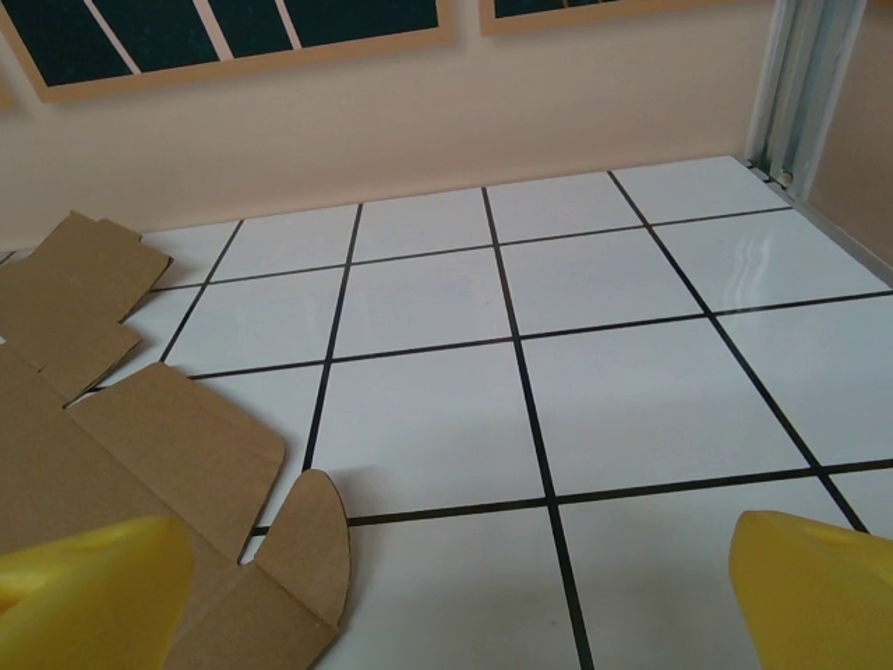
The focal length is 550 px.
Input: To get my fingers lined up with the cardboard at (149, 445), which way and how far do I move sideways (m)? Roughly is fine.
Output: Approximately 0.14 m left.
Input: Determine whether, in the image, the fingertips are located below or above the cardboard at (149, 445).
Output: The fingertips appear below the cardboard at (149, 445) in the image.
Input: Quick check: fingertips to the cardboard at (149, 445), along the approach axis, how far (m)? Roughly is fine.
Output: 0.14 m or so.
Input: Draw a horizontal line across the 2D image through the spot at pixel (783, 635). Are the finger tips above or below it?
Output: The finger tips appear above the spot at pixel (783, 635) in the 2D image.
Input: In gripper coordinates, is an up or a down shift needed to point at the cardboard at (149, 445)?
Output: Shift down.
